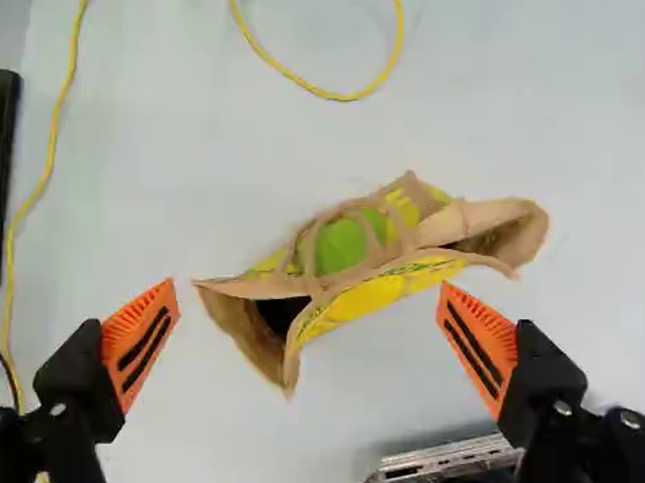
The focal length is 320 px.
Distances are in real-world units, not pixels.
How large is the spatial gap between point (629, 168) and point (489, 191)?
25.5 centimetres

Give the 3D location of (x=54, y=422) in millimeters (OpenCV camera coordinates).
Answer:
(-84, 57, 100)

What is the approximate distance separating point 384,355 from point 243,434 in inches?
15.72

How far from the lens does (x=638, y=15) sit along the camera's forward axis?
1.939 feet

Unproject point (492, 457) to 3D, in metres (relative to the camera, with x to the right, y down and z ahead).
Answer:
(0.331, 0.421, 0.666)

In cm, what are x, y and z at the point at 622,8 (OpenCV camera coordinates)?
(56.9, -44.1, 59.3)

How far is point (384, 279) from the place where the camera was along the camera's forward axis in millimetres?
531

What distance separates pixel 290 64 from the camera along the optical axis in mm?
683

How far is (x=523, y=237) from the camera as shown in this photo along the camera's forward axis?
1.378 ft

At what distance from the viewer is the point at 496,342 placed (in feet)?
0.445

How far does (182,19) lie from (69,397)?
33.47 inches

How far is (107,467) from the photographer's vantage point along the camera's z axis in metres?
0.871

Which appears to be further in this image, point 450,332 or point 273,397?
point 273,397

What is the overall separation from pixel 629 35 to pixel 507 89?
23.7cm

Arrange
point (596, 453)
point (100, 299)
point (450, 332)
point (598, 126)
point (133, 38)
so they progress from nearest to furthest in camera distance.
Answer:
point (596, 453) < point (450, 332) < point (598, 126) < point (133, 38) < point (100, 299)

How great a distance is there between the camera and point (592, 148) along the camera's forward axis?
0.634 m

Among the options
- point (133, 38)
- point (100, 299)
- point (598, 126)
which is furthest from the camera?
point (100, 299)

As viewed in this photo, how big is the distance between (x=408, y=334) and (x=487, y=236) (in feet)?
1.124

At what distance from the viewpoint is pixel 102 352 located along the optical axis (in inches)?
4.83

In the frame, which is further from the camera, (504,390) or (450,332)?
(450,332)

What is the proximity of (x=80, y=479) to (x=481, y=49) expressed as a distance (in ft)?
2.632

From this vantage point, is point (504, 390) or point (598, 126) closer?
point (504, 390)

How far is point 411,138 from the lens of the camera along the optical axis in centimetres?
67.6
